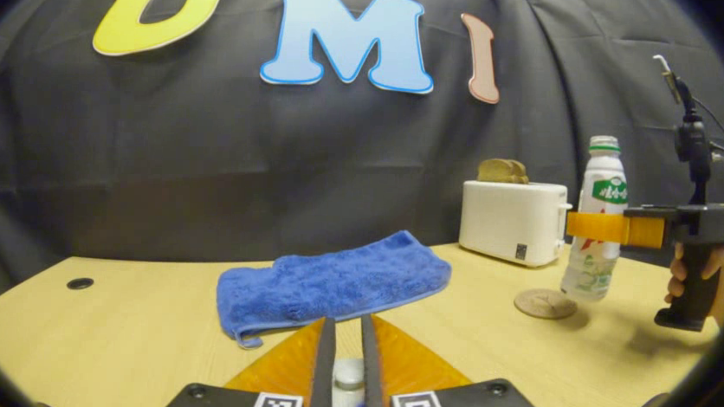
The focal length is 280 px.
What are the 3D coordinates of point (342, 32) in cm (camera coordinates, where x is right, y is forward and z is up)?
(-3.5, 47.6, 40.2)

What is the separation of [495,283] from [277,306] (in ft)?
1.123

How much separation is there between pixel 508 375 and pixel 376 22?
0.717m

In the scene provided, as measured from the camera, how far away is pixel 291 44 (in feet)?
1.466

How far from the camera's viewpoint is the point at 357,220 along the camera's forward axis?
56.0 cm

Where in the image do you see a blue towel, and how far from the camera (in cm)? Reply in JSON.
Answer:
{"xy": [333, 286], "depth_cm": 36.1}

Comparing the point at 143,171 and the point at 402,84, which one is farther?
the point at 402,84

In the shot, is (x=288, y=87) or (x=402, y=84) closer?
(x=288, y=87)

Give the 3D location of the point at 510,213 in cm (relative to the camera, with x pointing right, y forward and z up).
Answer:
(28.8, 48.7, -2.2)

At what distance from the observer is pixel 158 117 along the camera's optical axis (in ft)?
1.265

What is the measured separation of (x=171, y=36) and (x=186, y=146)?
0.888ft

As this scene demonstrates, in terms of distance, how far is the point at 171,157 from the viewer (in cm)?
41.2

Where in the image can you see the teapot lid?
(348, 376)

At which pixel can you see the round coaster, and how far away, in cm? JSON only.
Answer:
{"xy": [545, 304], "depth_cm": 30.9}

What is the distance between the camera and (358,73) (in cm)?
50.3

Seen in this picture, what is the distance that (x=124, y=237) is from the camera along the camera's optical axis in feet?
1.341

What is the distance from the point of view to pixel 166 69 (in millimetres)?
368

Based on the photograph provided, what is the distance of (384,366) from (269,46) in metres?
0.567

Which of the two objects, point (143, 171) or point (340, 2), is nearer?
point (143, 171)

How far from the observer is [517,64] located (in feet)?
2.205
